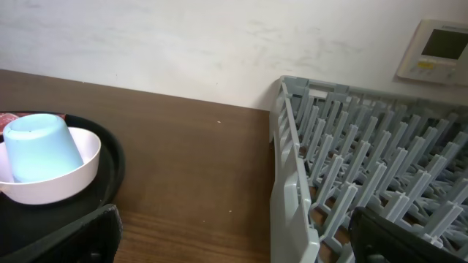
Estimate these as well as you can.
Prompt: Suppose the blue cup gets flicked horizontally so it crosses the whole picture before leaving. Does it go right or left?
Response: right

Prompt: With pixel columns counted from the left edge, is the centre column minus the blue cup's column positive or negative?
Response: positive

